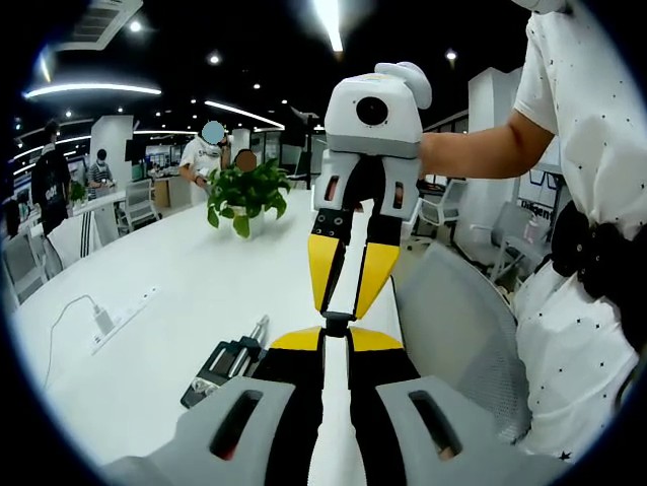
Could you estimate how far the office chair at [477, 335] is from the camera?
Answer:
~23.5 cm
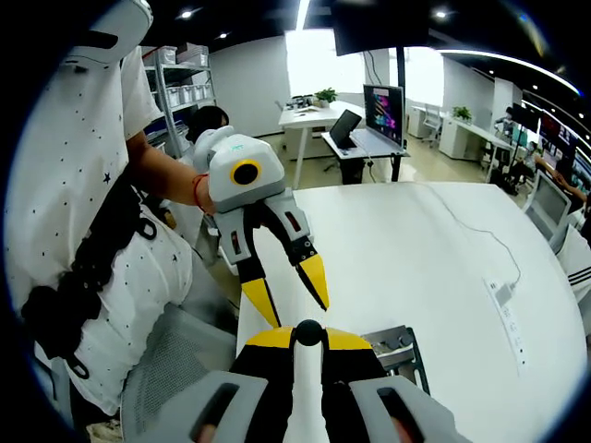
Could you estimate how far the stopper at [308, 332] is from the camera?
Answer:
~11.7 cm
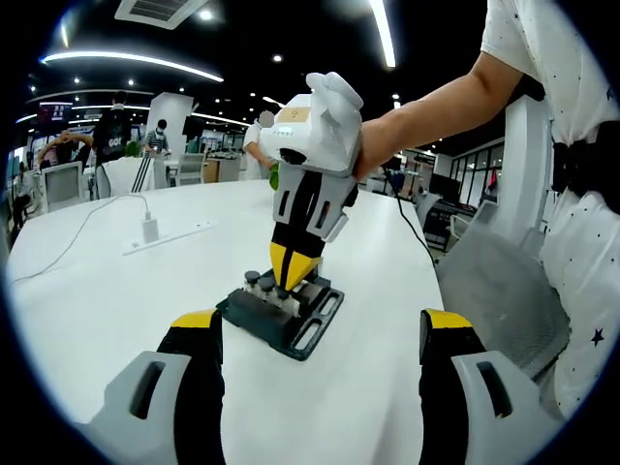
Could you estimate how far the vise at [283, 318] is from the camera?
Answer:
~19.7 cm
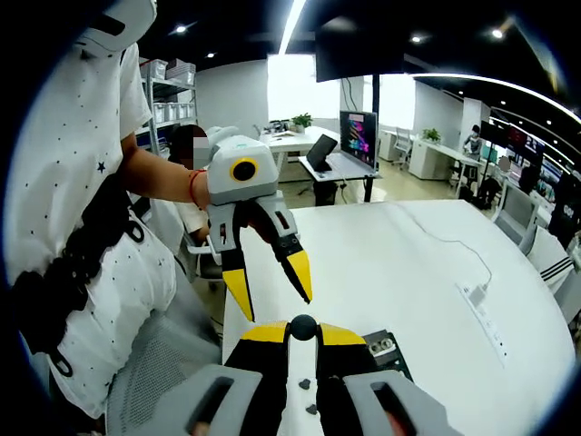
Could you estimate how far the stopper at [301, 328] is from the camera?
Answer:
~11.6 cm
